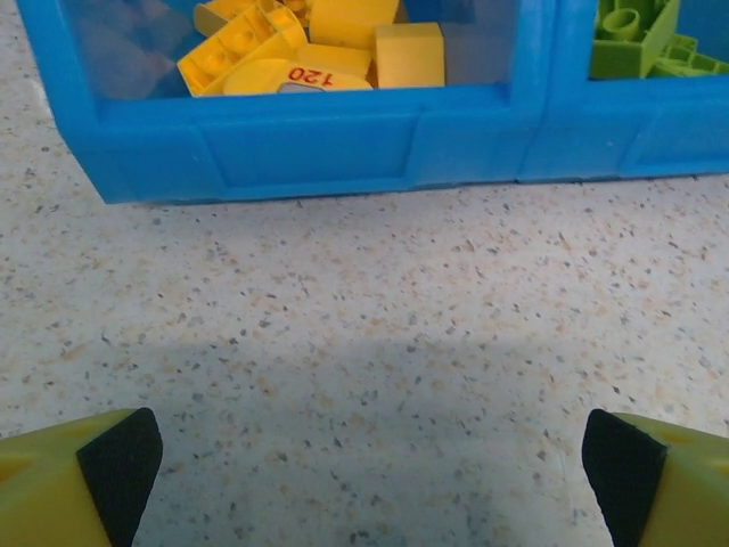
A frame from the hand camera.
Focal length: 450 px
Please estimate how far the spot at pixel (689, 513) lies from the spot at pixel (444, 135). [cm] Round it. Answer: 11 cm
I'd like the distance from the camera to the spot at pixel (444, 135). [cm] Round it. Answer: 14 cm
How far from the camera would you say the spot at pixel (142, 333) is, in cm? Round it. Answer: 16 cm
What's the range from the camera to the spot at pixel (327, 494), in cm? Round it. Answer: 13 cm
